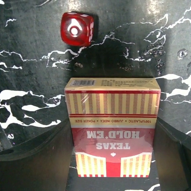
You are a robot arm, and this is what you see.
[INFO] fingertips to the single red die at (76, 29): 0.08 m
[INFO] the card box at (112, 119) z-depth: 0.13 m
